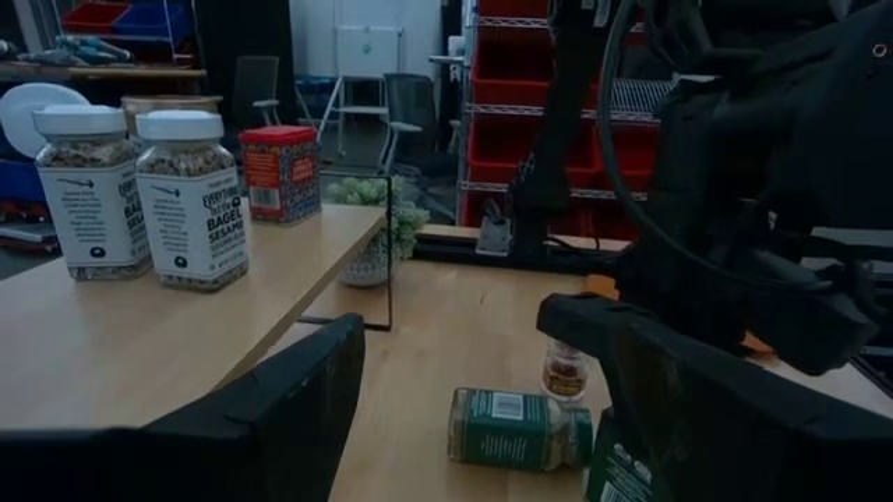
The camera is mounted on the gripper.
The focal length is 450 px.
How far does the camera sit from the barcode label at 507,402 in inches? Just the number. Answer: 13.9
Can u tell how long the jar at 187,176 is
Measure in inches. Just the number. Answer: 4.3
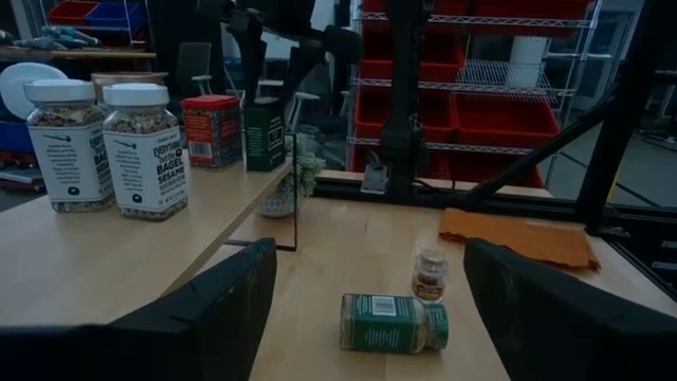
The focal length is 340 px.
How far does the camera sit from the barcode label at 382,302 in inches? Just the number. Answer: 14.0
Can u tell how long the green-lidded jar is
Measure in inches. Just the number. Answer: 4.1
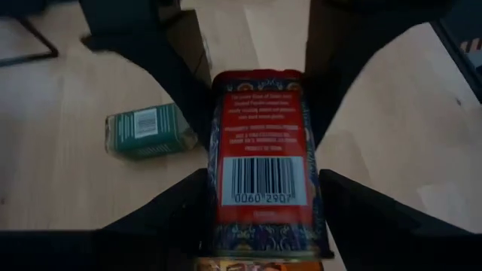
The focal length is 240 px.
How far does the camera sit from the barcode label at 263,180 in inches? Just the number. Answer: 3.4
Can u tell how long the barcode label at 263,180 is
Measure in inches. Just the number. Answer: 1.2
